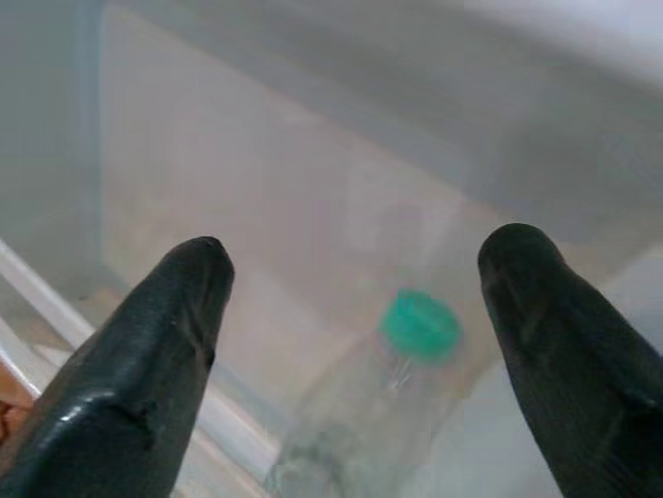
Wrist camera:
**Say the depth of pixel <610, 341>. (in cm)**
about 6.3cm

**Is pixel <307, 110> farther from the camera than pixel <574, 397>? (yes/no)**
yes

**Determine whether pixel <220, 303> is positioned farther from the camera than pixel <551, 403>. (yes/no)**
yes

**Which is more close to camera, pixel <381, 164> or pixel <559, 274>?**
pixel <559, 274>

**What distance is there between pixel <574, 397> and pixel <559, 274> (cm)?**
about 2.2cm

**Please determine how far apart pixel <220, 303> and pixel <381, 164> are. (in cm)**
about 11.6cm

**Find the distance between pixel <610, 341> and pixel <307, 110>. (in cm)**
about 16.7cm

